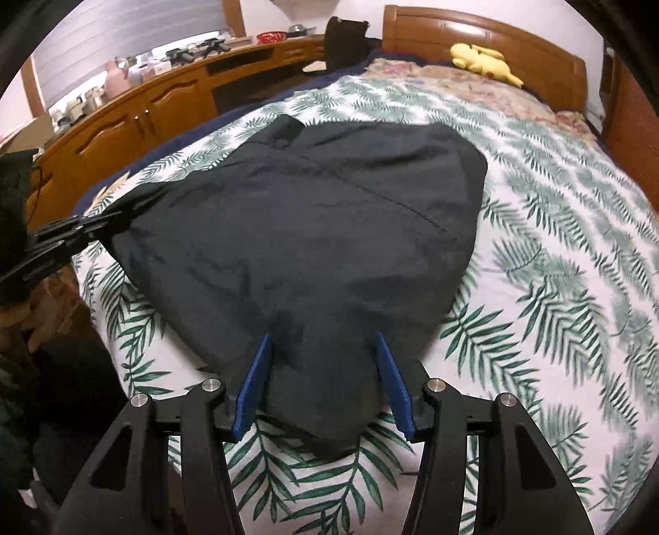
<question>what depth is pixel (x=359, y=405) at</question>
<answer>Roughly 11.4 cm from the viewpoint.</answer>
<question>Distance of pixel (x=181, y=86) relative to pixel (x=369, y=241)?</question>
<answer>I get 125.2 cm.</answer>
<question>Which is closer to the camera if you compare pixel (x=407, y=450) and pixel (x=492, y=176)?</question>
<answer>Pixel (x=407, y=450) is closer.</answer>
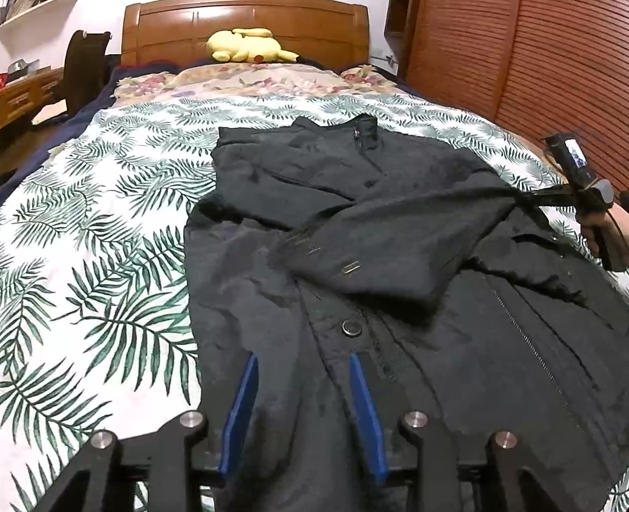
<question>what depth is pixel (x=200, y=46) at</question>
<answer>Roughly 131.8 cm from the viewpoint.</answer>
<question>Distance of pixel (x=427, y=143) relative to pixel (x=326, y=367)?</question>
<answer>I get 55.1 cm.</answer>
<question>Which is closer to the camera if you compare pixel (x=72, y=421) and pixel (x=114, y=119)?</question>
<answer>Pixel (x=72, y=421) is closer.</answer>
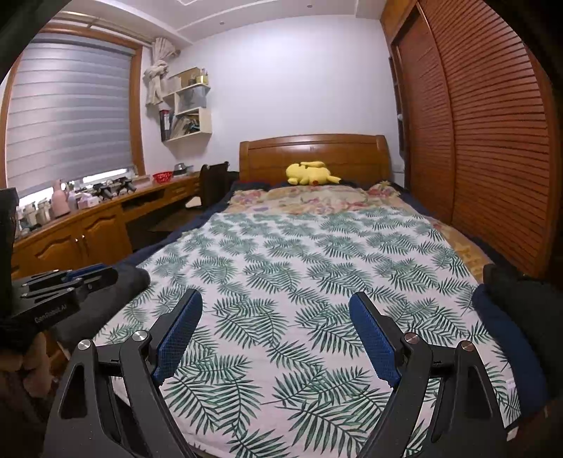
<question>what depth is pixel (x=313, y=347) at</question>
<answer>Roughly 37.2 cm from the viewpoint.</answer>
<question>Distance of pixel (x=105, y=216) relative to pixel (x=362, y=406)?</question>
<answer>I get 152.9 cm.</answer>
<question>Which is closer to the camera if you compare pixel (x=362, y=406) and pixel (x=215, y=125)?</question>
<answer>Pixel (x=362, y=406) is closer.</answer>
